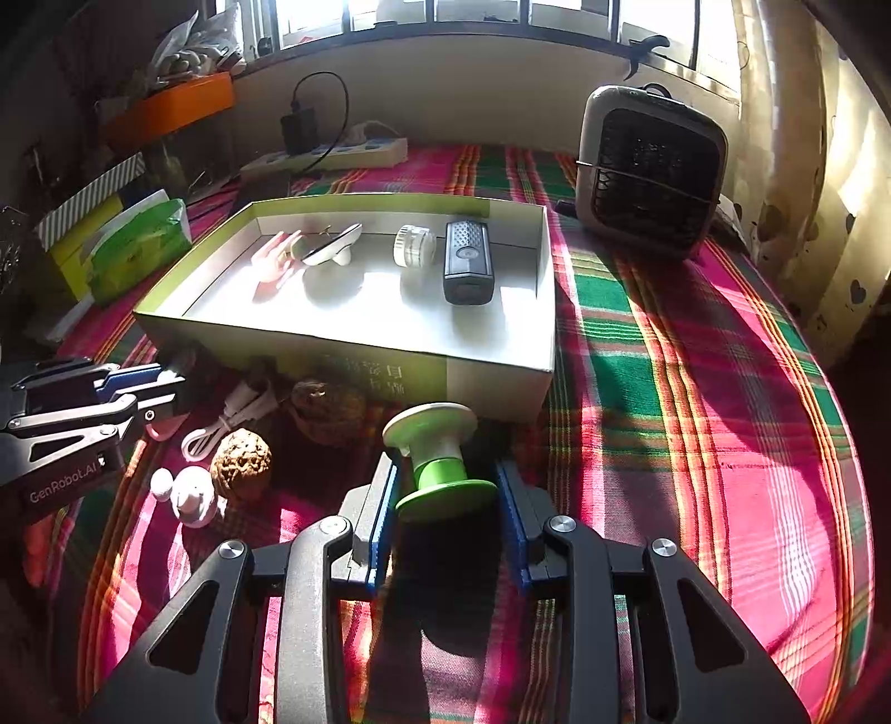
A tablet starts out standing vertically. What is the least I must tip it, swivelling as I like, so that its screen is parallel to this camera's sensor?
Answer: 49 degrees
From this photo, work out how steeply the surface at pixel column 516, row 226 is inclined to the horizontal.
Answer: 87 degrees
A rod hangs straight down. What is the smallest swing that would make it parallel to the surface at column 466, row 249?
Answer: 87 degrees
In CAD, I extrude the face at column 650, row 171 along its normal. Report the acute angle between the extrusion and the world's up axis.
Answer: 80 degrees
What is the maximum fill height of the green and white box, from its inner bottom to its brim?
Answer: 3.5 cm
